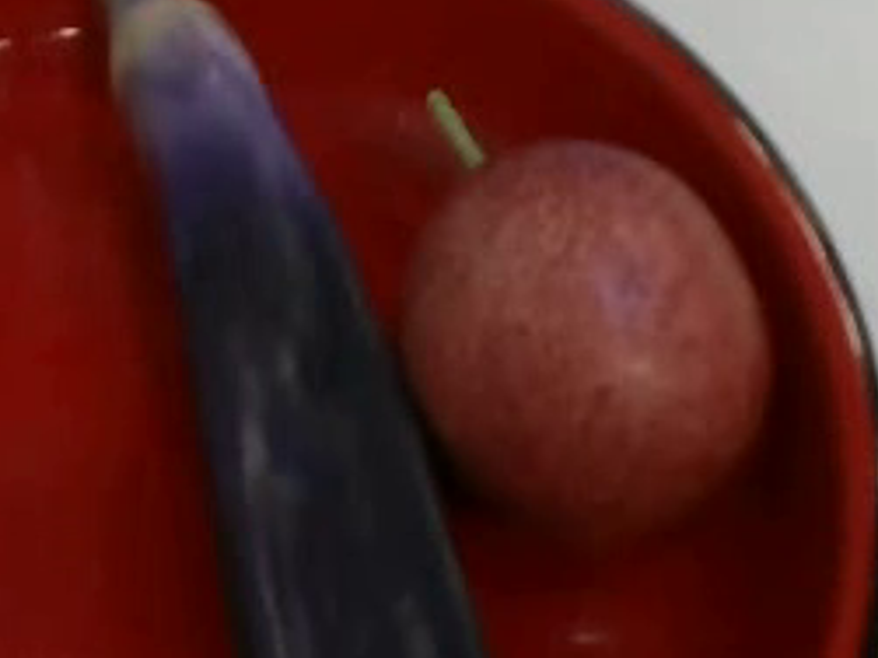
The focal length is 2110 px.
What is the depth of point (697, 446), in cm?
32.8
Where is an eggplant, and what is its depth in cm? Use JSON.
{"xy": [320, 544], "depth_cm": 33.4}
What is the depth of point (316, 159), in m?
0.401
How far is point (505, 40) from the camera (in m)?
0.384
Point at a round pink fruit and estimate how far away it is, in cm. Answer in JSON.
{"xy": [582, 334], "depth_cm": 32.3}
